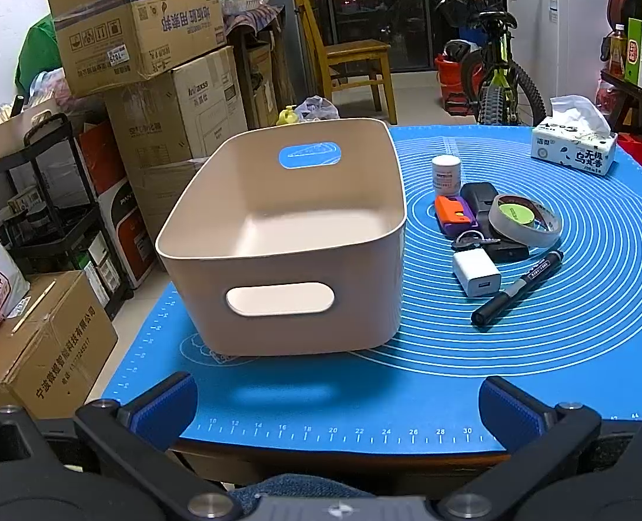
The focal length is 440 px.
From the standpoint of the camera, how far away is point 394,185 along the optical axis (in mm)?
436

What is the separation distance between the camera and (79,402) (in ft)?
3.07

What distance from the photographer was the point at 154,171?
1.19 meters

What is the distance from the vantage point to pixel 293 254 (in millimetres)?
299

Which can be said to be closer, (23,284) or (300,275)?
(300,275)

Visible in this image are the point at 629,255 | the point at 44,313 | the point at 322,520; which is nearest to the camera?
the point at 322,520

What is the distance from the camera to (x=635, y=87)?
102.2 centimetres

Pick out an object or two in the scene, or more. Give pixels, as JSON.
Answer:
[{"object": "beige plastic bin", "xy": [294, 242]}]

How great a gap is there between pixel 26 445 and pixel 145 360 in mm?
357

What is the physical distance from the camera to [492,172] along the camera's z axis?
0.63 metres

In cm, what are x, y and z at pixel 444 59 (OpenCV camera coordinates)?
(68.9, -115.0, 223.8)

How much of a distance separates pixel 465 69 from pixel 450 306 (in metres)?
1.71

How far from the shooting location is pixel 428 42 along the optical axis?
3.07 m

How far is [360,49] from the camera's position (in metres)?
2.08

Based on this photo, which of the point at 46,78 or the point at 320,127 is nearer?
the point at 320,127

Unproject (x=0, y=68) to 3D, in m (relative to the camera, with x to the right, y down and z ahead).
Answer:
(-1.076, -0.647, 1.072)

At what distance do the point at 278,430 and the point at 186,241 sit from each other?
0.20 metres

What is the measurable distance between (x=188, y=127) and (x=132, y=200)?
13.76 inches
